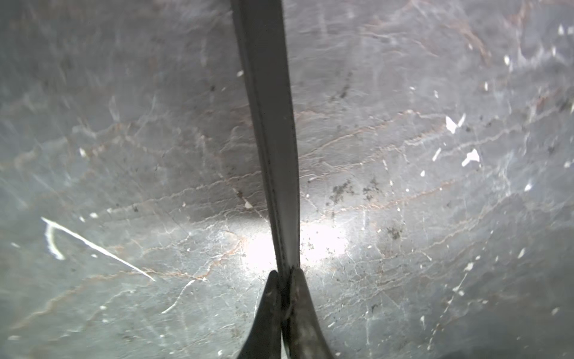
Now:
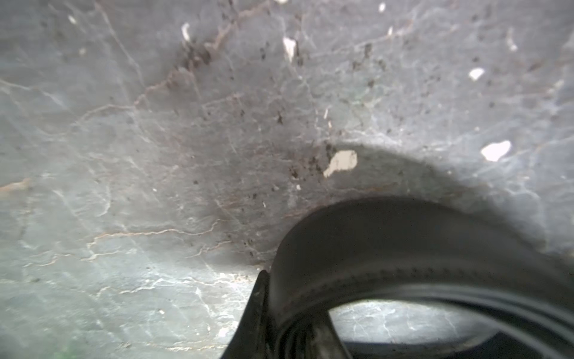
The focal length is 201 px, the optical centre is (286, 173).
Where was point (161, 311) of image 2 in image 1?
out of view
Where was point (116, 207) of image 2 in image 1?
out of view
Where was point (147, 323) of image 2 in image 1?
out of view
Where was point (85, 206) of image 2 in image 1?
out of view
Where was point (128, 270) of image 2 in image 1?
out of view
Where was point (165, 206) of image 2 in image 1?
out of view
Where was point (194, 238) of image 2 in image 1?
out of view
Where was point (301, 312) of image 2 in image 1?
moved
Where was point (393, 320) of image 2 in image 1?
out of view
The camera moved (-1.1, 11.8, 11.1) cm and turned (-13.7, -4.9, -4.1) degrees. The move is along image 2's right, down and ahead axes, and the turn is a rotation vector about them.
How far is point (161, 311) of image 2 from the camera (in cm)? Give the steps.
Match in image 1: out of view, so can't triangulate
Depth by eye ≈ 11.5 cm
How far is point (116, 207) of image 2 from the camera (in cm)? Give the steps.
Match in image 1: out of view, so can't triangulate
Depth by eye ≈ 8.5 cm
